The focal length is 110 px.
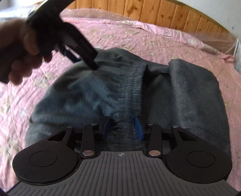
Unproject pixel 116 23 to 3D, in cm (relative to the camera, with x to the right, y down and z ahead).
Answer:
(-3.4, -37.1, 49.6)

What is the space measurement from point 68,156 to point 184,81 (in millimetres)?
221

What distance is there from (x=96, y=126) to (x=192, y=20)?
0.743m

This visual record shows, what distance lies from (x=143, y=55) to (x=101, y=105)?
25.7cm

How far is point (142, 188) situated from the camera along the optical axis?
0.115ft

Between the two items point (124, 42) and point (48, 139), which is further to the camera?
point (124, 42)

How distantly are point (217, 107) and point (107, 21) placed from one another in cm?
58.1

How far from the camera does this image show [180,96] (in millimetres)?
179

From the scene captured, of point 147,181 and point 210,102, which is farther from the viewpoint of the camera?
point 210,102

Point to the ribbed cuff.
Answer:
(134, 90)

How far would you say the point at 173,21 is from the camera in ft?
1.624

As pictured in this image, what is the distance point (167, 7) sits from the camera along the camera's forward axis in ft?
1.420

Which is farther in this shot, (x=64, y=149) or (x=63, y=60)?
(x=63, y=60)

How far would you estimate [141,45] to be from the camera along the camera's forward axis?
0.381m

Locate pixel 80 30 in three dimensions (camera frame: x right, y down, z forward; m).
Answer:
(-0.206, -0.317, 0.451)

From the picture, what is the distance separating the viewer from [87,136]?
0.074 meters

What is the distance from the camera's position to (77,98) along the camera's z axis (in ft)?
0.482

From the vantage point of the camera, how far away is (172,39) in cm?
49.6
